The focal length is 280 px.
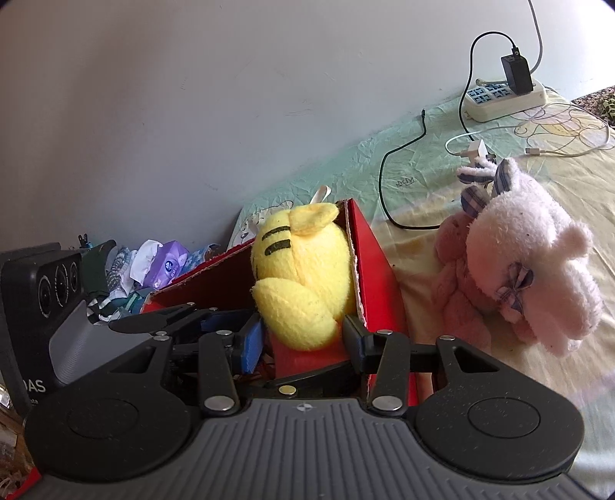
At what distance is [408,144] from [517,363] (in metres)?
0.397

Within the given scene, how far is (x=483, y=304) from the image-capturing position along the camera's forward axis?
201 mm

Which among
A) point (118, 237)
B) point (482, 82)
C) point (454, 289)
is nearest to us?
point (454, 289)

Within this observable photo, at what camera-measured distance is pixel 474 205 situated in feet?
0.719

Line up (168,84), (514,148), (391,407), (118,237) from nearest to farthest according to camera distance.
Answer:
(391,407), (514,148), (168,84), (118,237)

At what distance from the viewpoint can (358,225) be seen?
0.211 m

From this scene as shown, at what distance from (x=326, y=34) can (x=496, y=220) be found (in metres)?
0.492

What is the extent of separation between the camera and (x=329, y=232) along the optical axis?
17.6 centimetres

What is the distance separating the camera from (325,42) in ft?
1.471

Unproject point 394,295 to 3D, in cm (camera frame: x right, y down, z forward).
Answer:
(8.0, 4.1, 24.9)

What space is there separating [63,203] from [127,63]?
1.798 ft

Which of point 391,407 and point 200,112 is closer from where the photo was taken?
point 391,407

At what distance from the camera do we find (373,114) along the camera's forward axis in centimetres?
54.9

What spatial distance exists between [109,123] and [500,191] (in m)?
0.782

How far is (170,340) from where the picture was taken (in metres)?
0.086

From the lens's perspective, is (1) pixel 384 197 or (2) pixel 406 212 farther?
(1) pixel 384 197

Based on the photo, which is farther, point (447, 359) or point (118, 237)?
point (118, 237)

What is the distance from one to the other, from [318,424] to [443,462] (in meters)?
0.027

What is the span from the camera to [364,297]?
15.8 centimetres

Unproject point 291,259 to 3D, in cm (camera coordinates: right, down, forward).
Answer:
(-0.8, 0.5, 15.9)

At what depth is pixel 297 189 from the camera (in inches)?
23.40

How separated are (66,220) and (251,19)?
874mm

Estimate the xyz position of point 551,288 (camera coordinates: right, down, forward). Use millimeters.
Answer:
(147, 23, 124)
